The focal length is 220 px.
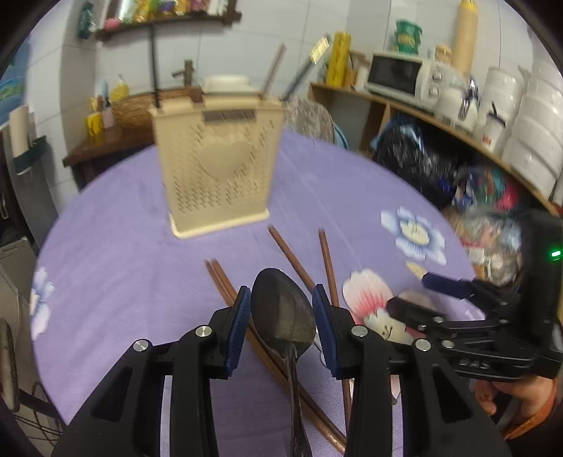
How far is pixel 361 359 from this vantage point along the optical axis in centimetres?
6.1

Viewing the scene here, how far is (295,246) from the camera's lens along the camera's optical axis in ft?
0.877

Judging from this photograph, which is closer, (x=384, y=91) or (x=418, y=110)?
(x=418, y=110)

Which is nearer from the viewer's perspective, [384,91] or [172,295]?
[172,295]

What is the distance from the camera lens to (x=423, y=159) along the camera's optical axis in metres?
0.632

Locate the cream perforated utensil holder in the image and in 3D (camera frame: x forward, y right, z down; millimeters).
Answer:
(215, 169), at (212, -70, -70)

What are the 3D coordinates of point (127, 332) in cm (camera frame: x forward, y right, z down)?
(14.8, -14.4, 9.0)

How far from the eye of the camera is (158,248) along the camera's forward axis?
0.230 meters

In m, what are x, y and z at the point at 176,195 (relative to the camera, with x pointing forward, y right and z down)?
(0.211, -0.114, -0.043)

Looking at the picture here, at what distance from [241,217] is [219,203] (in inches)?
1.66

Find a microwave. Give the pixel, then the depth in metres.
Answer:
(398, 81), 0.689 metres

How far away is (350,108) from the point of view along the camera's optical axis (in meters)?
1.124

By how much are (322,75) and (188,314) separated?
1435 mm

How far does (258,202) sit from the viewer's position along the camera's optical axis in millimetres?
278

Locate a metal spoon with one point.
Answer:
(283, 309)

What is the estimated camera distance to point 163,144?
16.6 cm

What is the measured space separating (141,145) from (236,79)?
1.337ft

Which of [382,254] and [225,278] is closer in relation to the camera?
[225,278]

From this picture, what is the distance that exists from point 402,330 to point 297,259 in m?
0.146

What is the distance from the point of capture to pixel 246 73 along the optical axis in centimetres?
95.3
